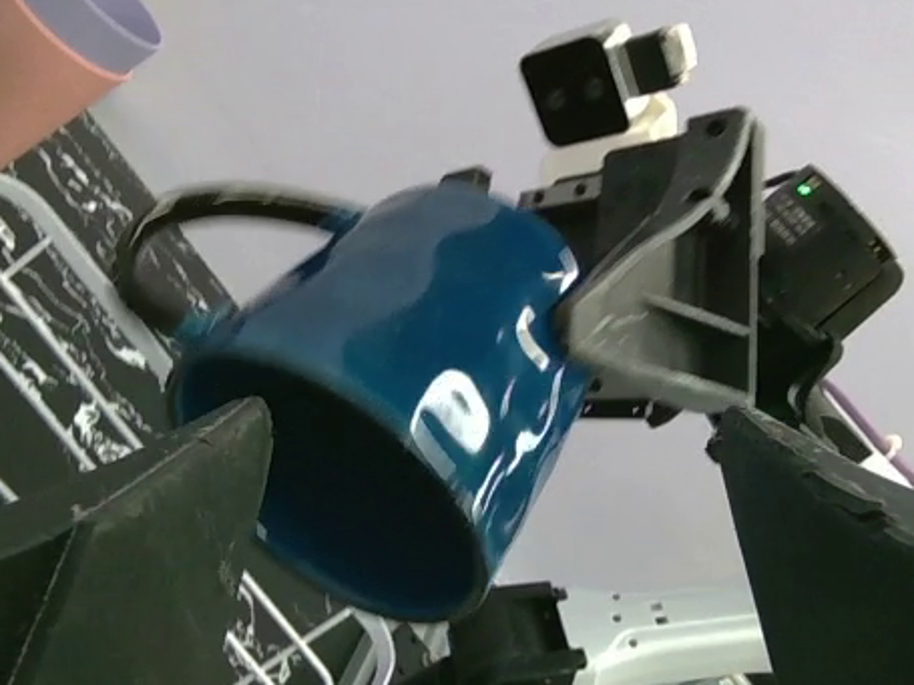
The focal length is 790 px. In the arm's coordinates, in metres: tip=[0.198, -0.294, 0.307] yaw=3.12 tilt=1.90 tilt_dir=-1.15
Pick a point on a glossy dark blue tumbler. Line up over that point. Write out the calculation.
Glossy dark blue tumbler: pixel (416, 380)
Spot straight below the gripper: (448, 463)
Offset right in the picture ≈ -0.014 m
Offset up in the picture ≈ 0.008 m
Picture right, in the arm's axes = (cos(yaw), sin(yaw)) = (cos(3.12), sin(3.12)) = (-1.000, 0.022)
Picture up, in the arm's axes = (-sin(yaw), cos(yaw)) = (-0.022, -1.000)
Move = offset right × picture right + offset up × picture up = -0.014 × (-1.000, 0.022) + 0.008 × (-0.022, -1.000) = (0.014, -0.008) m
Goal = tip + move = (0.198, -0.294) + (0.014, -0.008) = (0.212, -0.302) m
Length of the move = √(0.014² + (-0.008)²) = 0.016 m
Already lined up (within 0.02 m)? 0.016 < 0.02, so yes
